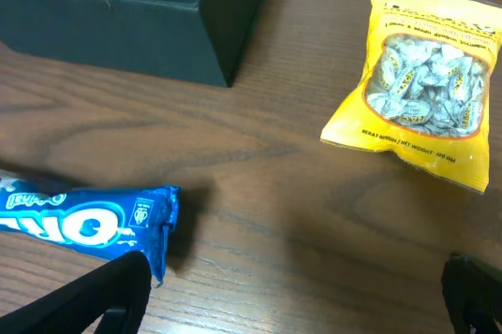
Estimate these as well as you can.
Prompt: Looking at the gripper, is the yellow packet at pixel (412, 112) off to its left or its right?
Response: right

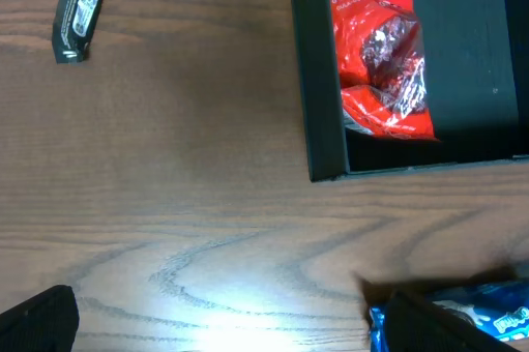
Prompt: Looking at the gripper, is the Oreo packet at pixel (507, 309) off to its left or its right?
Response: right

